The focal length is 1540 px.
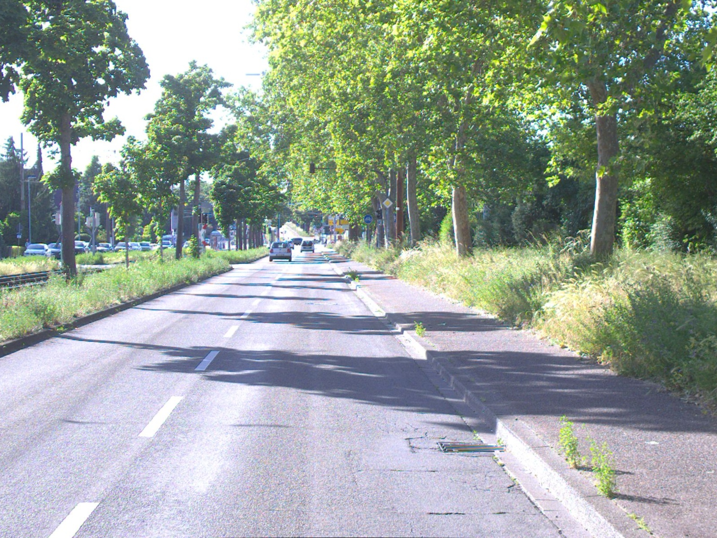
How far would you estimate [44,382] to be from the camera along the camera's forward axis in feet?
52.8

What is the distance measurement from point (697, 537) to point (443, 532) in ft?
4.63

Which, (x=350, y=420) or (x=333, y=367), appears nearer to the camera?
(x=350, y=420)

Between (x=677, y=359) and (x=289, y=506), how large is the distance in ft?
19.9

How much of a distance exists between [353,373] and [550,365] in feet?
7.31

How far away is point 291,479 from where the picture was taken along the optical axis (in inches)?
384

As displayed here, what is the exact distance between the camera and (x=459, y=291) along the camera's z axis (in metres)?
34.7

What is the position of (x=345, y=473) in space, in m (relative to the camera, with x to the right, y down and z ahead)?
(-0.08, 1.32, 9.99)

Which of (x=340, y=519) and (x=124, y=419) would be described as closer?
(x=340, y=519)

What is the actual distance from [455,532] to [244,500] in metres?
1.44

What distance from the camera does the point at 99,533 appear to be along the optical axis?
314 inches

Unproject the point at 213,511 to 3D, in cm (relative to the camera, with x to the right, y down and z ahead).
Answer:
(-81, 134, 855)

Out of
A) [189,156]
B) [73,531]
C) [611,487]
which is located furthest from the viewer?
[189,156]

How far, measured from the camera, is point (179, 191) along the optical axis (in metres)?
56.0

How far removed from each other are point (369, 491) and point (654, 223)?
38.9 m

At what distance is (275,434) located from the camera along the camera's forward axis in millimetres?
11859

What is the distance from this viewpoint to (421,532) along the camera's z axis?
8180 millimetres

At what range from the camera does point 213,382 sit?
53.0 feet

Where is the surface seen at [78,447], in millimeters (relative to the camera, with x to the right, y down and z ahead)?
(-2056, 1301, 11238)

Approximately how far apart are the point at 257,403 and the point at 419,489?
4.81 metres

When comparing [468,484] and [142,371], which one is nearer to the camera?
[468,484]

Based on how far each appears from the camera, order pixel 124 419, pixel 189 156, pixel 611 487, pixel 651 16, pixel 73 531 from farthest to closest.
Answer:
pixel 189 156, pixel 651 16, pixel 124 419, pixel 611 487, pixel 73 531

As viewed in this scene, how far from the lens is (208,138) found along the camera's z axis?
6415cm
